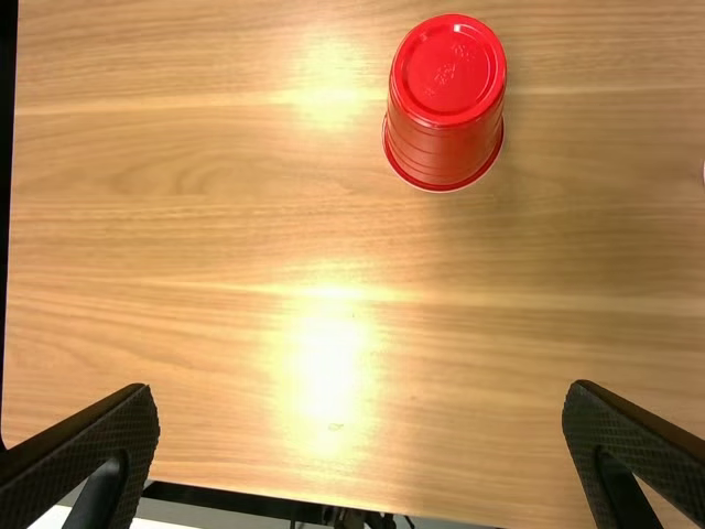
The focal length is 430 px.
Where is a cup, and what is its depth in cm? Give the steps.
Pixel: (444, 123)
Opposite edges: (388, 100), (502, 105)
Size in pixels = √((502 − 388)² + (105 − 100)²) = 114 px
Physical size ≈ 6.5 cm
Distance from the camera = focal length × physical size / size in pixels = 430 × 6.5 / 114 = 24.5 cm
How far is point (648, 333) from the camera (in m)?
0.319
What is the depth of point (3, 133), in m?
0.420
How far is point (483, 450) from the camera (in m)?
0.339
